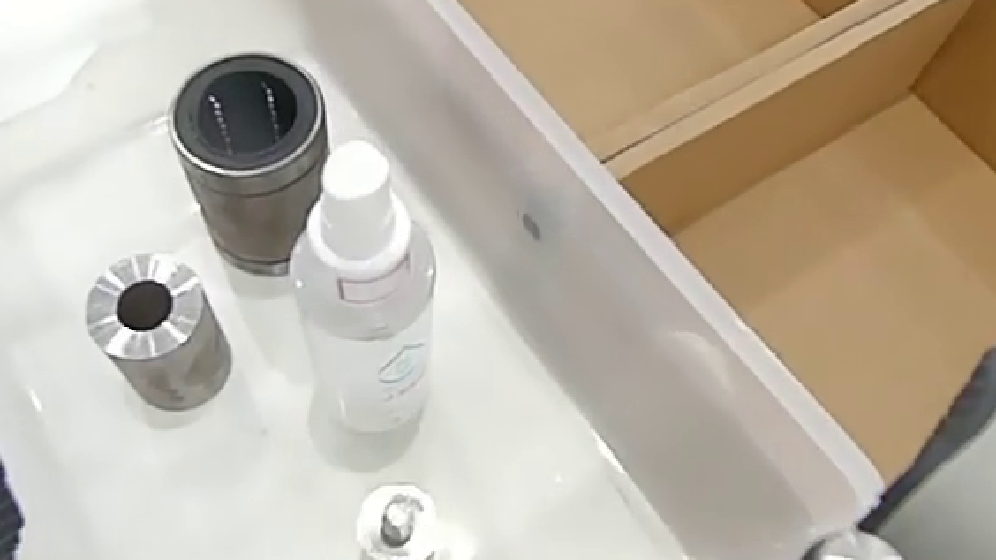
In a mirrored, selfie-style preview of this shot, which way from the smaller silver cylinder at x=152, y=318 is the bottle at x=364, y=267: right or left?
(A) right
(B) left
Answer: B
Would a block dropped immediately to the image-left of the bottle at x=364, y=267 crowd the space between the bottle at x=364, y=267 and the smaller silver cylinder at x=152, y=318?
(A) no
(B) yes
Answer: B
